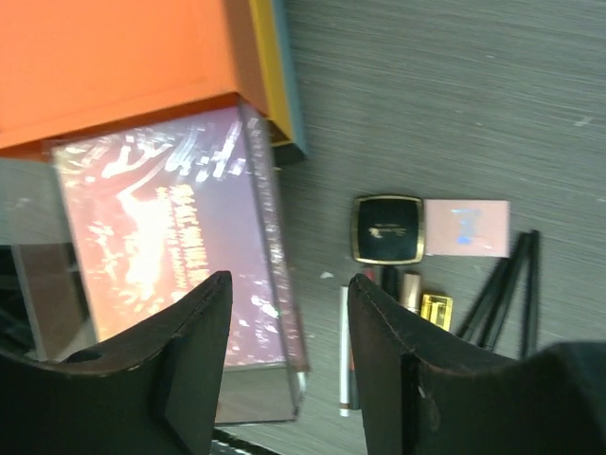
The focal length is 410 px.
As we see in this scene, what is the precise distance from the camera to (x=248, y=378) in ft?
0.807

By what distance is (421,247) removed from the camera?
1.241 feet

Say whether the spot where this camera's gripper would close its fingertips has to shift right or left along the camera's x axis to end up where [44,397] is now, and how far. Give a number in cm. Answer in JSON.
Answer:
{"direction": "left", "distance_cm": 2.2}

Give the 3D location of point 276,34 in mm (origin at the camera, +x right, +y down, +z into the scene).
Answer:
(-23, -169, 360)

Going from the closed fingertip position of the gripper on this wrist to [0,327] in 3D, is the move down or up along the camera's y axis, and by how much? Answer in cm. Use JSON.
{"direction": "down", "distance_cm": 5.1}

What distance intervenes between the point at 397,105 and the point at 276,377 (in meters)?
0.285

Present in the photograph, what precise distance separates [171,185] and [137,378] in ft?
0.668

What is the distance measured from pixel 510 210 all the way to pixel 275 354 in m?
0.267

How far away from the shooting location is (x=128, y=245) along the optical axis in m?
0.261

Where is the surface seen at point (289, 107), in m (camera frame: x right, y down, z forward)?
(-0.012, -0.104, 0.357)

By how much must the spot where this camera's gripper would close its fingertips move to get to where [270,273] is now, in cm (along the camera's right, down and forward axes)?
(-1.3, 0.7, 9.3)

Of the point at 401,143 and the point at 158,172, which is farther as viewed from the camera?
the point at 401,143

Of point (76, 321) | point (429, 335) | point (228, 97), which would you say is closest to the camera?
point (429, 335)

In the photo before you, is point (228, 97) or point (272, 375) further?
point (272, 375)

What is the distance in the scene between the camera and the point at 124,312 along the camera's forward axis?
0.266m

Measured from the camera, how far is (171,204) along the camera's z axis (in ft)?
0.828

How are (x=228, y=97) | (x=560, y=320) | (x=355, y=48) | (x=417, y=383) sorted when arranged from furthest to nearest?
(x=355, y=48), (x=560, y=320), (x=228, y=97), (x=417, y=383)

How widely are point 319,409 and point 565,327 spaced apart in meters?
0.244

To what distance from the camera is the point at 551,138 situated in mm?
378

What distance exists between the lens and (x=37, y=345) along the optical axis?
29.2 centimetres

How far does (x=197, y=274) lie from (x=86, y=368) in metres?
0.194

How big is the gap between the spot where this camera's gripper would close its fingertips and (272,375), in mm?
117

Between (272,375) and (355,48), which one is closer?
(272,375)

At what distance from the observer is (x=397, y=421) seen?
3.02 inches

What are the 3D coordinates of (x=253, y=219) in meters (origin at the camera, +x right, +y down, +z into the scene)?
(-0.029, -0.005, 0.242)

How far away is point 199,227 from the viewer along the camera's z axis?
25.0 cm
